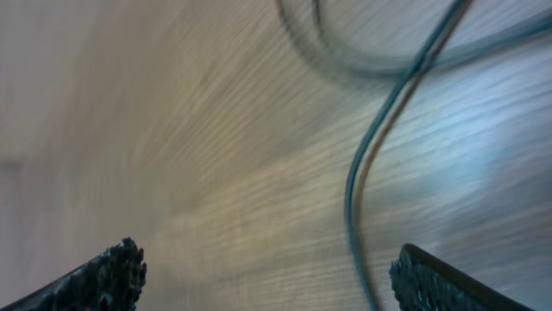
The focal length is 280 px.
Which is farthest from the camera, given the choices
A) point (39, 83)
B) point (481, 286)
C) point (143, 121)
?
point (39, 83)

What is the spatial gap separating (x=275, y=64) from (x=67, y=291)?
7.85 inches

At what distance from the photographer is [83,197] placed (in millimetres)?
568

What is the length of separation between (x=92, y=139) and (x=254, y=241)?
444 millimetres

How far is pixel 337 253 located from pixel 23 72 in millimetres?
703

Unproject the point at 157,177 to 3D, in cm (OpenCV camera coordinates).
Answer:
(-14.9, 3.0, 35.9)

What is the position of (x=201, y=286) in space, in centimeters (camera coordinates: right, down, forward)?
(-7.7, 14.1, 29.7)

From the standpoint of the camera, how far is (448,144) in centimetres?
14.7

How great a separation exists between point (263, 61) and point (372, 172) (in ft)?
0.42

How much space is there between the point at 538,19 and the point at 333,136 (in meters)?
0.11

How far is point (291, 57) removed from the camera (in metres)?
0.21

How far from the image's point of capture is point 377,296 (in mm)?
173

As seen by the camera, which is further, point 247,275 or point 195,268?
point 195,268

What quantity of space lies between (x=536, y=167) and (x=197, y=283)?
0.30 metres

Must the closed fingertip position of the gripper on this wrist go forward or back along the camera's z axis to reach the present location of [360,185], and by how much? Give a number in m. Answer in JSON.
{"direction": "forward", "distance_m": 0.085}

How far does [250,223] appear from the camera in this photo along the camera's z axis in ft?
0.81

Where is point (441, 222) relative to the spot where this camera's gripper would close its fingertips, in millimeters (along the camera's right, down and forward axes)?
(91, 2, 55)

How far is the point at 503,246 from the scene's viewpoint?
0.13 m

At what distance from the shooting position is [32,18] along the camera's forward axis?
0.46 meters

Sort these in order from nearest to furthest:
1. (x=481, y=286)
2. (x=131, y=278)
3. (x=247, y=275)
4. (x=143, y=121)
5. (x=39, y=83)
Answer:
(x=481, y=286) < (x=131, y=278) < (x=247, y=275) < (x=143, y=121) < (x=39, y=83)

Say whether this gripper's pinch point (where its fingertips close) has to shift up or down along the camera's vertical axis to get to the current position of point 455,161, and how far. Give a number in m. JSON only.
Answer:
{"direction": "up", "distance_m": 0.031}

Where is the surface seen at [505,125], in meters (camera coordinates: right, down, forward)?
(0.110, -0.013, 0.132)

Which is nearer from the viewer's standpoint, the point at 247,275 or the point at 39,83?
the point at 247,275

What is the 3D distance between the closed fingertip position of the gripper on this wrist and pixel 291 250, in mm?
130

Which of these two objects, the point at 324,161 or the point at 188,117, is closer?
the point at 324,161

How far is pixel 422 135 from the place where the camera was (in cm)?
15.5

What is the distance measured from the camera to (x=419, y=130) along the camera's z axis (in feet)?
0.51
